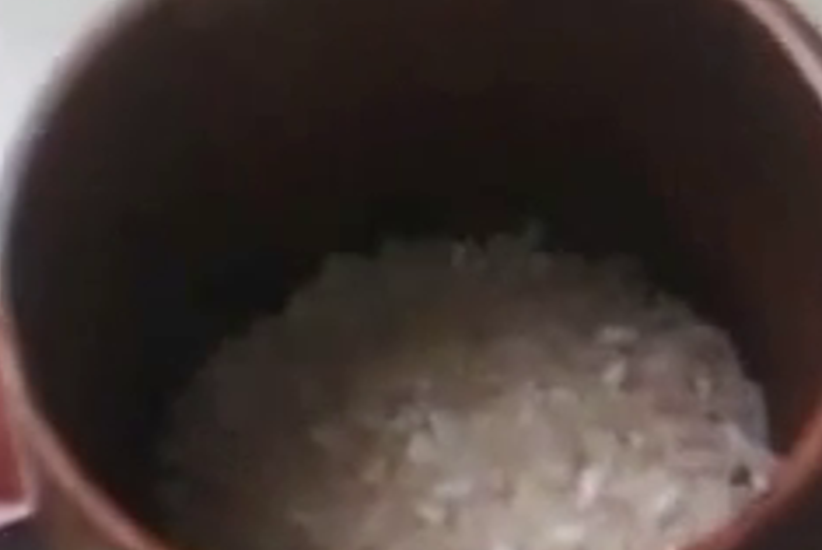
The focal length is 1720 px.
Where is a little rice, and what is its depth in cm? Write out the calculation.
Location: (487, 425)
Endpoints: (161, 445), (765, 408)
Span in pixels = √((765 − 161)² + (445 − 408)²) = 605 px
Physical span ≈ 5.7 cm
Depth = focal length × physical span ÷ span in pixels = 1720 × 5.7 ÷ 605 = 16.2 cm
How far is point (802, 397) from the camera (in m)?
0.149
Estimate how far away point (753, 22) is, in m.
0.130
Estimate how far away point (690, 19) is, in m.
0.135
